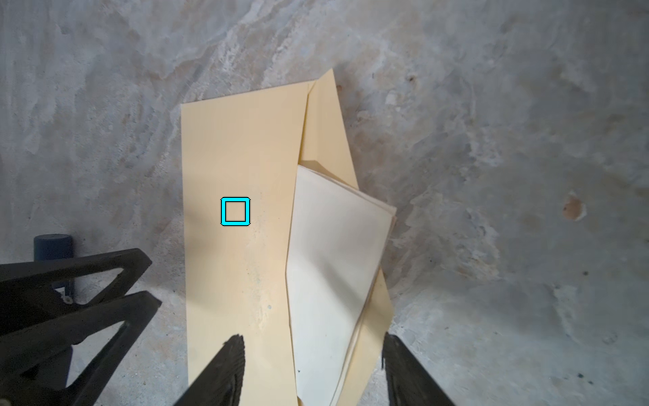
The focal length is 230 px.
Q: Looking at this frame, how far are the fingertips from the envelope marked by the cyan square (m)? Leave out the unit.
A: 0.102
